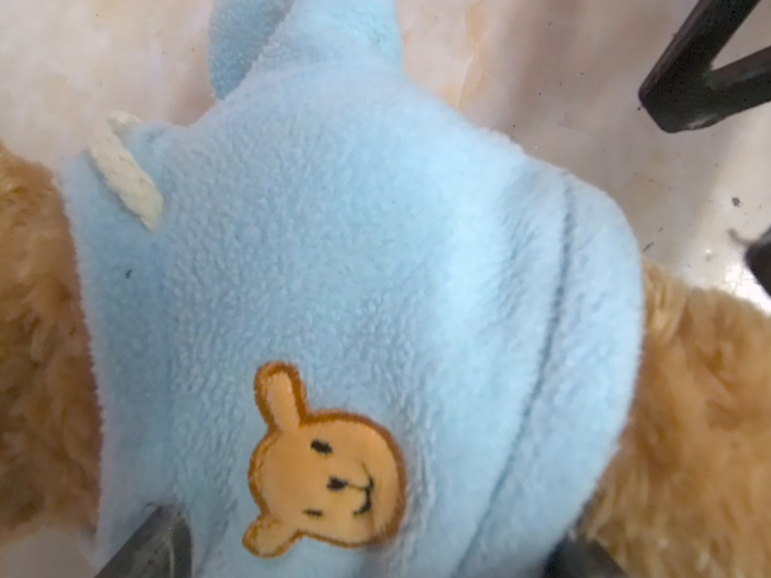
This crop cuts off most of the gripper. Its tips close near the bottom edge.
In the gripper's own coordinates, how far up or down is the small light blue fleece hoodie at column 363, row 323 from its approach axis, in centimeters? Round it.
4 up
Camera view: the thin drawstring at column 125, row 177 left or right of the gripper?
left
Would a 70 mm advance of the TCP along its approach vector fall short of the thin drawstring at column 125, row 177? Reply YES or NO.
NO
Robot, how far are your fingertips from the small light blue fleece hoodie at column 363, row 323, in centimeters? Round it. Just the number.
4
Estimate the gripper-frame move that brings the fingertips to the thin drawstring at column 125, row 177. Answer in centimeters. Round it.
4 left / 6 up / 3 forward
